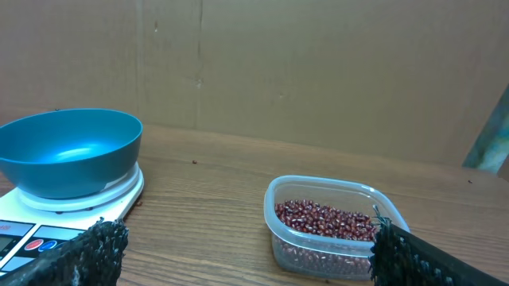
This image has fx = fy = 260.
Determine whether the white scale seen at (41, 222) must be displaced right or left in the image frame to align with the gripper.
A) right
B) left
A
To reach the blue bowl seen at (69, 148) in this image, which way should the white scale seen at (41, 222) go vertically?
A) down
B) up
B
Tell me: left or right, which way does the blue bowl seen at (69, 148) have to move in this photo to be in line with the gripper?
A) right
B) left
A
